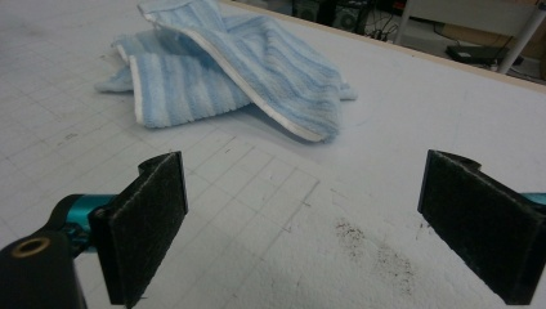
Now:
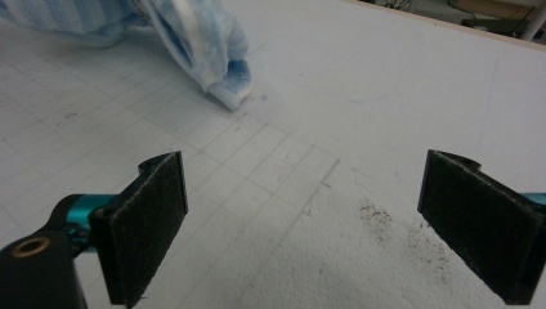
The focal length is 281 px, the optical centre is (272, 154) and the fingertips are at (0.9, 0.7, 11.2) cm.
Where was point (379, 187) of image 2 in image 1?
[354, 206]
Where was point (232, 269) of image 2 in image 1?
[217, 281]
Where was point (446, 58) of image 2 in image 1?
[421, 87]
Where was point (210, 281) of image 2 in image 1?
[197, 291]
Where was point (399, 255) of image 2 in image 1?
[370, 269]
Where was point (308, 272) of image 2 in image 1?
[287, 284]
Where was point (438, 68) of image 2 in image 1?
[413, 97]
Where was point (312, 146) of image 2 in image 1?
[295, 168]
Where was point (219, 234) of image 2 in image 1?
[207, 249]
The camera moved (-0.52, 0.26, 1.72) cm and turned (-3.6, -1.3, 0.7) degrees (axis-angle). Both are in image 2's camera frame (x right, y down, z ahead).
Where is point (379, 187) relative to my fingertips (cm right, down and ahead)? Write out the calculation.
Match in image 1: (354, 206)
Lens distortion: small
Corrected for the turn = (354, 206) rotated by (3.6, 1.3, -0.7) degrees = (361, 187)
Shift in x = 361 - 379 = -18 px
Pixels from centre = 361 - 272 = 89 px
Depth = (focal length * move right - pixels from centre * move ahead) / shift = (281 * (-0.52) - 89 * 1.72) / (-18) = (-146.12 - 153.08) / (-18) = -299.2 / (-18) = 16.6 cm
Right of the camera = (x - centre x) * depth / focal length = (379 - 272) * 16.6 / 281 = 6.3 cm
Down from the camera = (y - centre y) * depth / focal length = (187 - 154) * 16.6 / 281 = 1.9 cm
Offset = (right, down, depth) - fingertips = (6.3, 1.9, 16.6) - (0.9, 0.7, 11.2) = (5.4, 1.2, 5.4) cm
If I closed now, would that point be between the fingertips? no
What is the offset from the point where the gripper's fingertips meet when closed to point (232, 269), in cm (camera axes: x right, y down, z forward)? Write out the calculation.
Match in image 1: (217, 281)
Lens distortion: small
Corrected for the turn = (217, 281) rotated by (3.6, 1.3, -0.7) degrees = (226, 260)
Shift in y = 260 - 269 = -9 px, too small to triangulate
Depth ~ 13.3 cm
Right of the camera = (x - centre x) * depth / focal length = (232 - 272) * 13.3 / 281 = -1.9 cm
Down from the camera = (y - centre y) * depth / focal length = (269 - 154) * 13.3 / 281 = 5.4 cm
Offset = (right, down, depth) - fingertips = (-1.9, 5.4, 13.3) - (0.9, 0.7, 11.2) = (-2.8, 4.7, 2.1) cm
If I closed now, would that point be between the fingertips? no
